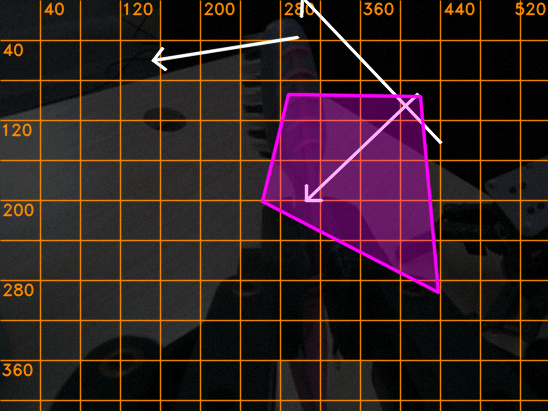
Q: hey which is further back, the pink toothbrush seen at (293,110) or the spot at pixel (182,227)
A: spot at pixel (182,227)
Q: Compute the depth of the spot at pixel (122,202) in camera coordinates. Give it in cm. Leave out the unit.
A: 33.8
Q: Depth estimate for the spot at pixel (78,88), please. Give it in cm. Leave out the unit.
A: 154.0
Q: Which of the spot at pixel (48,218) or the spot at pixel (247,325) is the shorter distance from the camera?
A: spot at pixel (247,325)
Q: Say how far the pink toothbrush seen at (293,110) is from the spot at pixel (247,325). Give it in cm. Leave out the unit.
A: 5.0
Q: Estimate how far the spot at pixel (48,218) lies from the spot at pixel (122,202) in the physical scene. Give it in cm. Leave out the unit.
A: 6.0
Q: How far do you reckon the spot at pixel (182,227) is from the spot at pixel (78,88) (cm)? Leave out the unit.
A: 150.0
